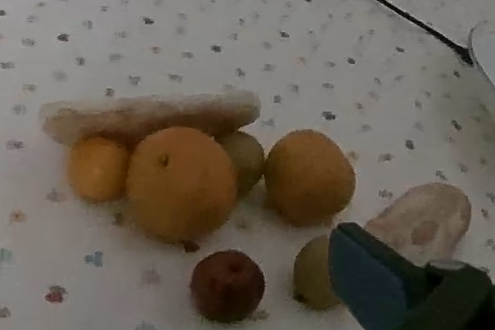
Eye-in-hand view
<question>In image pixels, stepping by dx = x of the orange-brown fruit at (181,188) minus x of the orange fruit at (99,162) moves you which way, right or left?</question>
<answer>right</answer>
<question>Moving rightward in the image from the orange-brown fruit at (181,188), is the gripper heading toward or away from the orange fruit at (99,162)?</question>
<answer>away from</answer>
